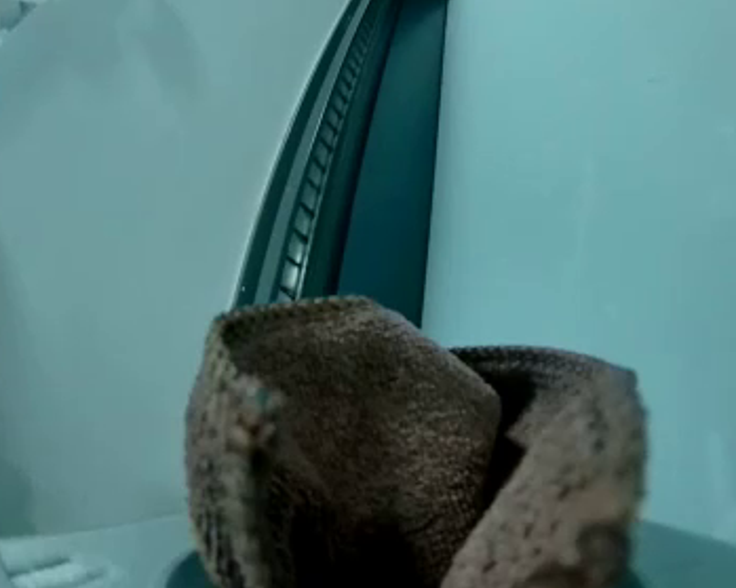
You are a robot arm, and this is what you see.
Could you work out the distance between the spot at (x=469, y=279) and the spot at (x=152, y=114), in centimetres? approx. 26.9 centimetres
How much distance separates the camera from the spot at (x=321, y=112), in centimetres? approx. 18.7 centimetres
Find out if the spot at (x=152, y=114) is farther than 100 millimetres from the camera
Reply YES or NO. YES
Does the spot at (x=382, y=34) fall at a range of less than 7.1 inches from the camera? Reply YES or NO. NO
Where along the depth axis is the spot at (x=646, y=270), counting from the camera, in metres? approx. 0.087 metres
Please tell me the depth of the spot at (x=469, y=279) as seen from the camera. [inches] approx. 6.4 inches
